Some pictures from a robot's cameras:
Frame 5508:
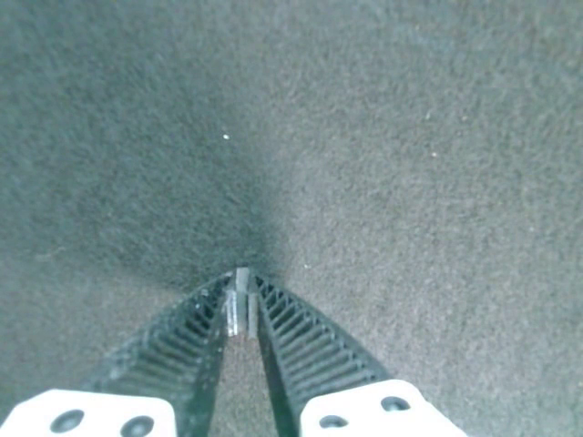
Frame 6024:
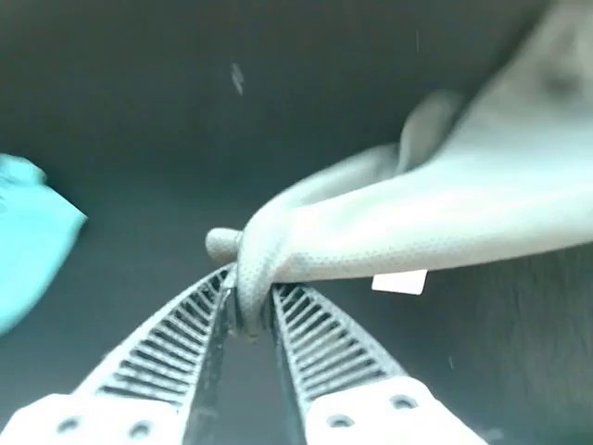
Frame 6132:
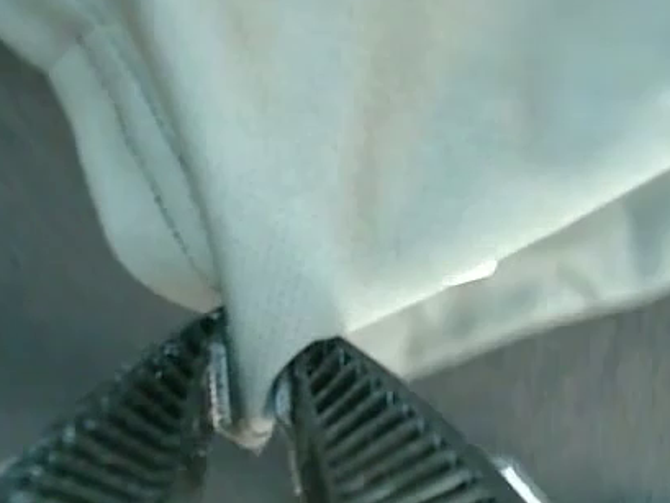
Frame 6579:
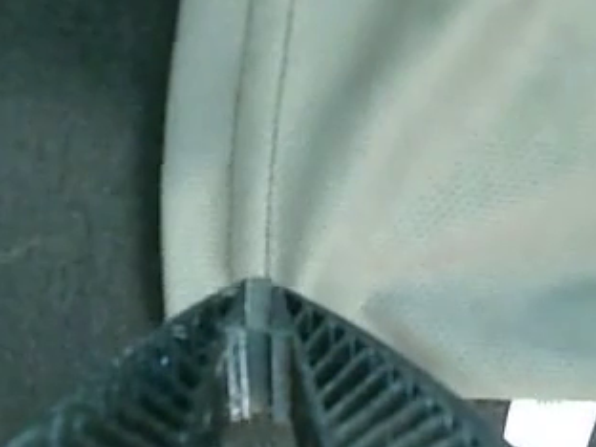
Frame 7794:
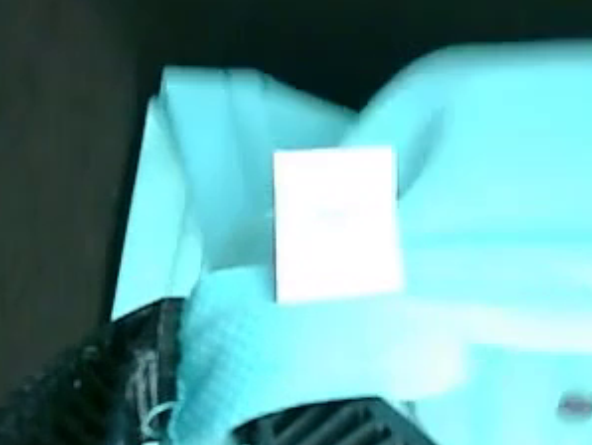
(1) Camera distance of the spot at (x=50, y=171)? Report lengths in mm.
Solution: 208 millimetres.
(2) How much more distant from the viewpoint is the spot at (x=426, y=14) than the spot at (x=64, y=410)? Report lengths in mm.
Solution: 91 millimetres.
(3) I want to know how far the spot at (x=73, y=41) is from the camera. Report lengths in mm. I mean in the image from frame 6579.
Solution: 183 millimetres.
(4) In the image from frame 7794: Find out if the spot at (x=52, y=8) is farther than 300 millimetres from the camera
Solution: Nope.
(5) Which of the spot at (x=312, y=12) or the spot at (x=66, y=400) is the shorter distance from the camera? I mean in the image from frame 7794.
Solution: The spot at (x=66, y=400).
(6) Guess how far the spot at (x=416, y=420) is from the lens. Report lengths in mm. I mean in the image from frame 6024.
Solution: 74 millimetres.
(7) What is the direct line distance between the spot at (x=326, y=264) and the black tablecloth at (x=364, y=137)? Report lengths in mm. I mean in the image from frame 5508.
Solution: 45 millimetres.
